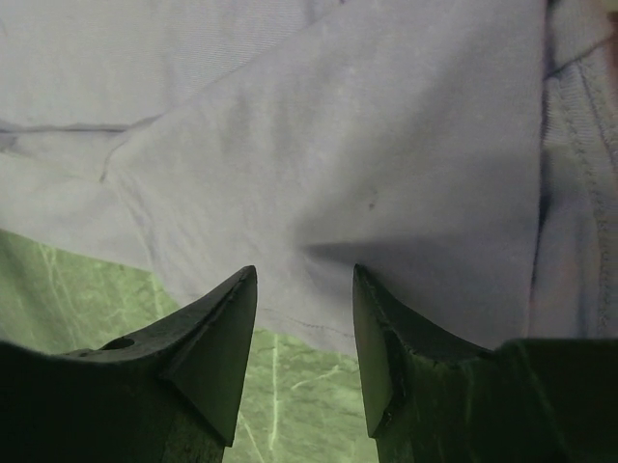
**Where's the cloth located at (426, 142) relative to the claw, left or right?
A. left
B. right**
B

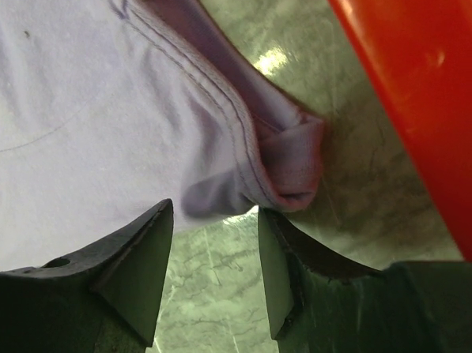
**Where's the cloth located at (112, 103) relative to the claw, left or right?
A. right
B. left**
B

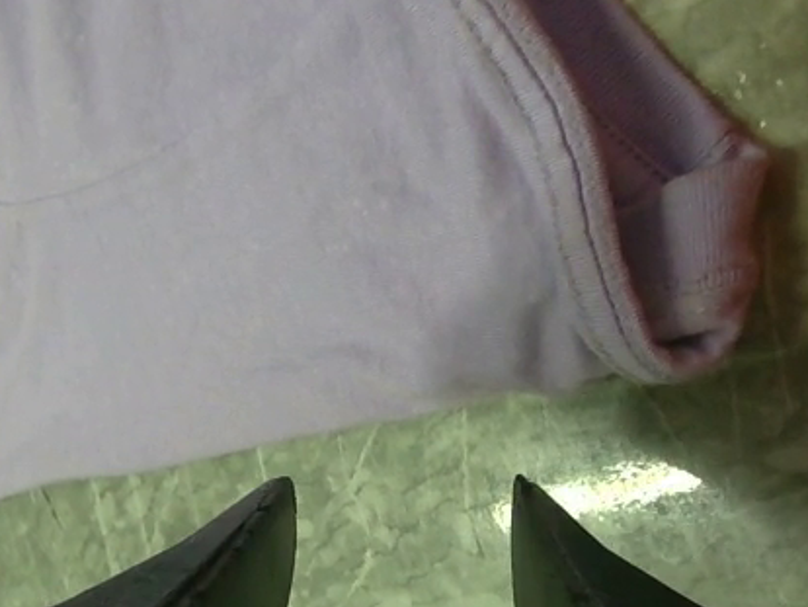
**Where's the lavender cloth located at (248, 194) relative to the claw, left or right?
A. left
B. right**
A

